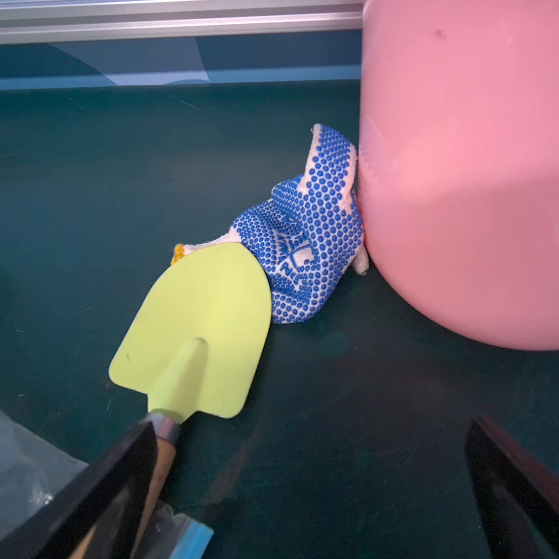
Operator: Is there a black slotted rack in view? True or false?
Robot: false
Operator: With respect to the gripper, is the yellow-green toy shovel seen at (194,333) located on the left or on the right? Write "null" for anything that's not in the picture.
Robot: For the yellow-green toy shovel seen at (194,333), it's left.
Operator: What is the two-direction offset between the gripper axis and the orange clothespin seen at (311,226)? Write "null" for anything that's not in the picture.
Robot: null
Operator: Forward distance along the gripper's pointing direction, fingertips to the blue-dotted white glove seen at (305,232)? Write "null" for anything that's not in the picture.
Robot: 111 millimeters along the approach axis.
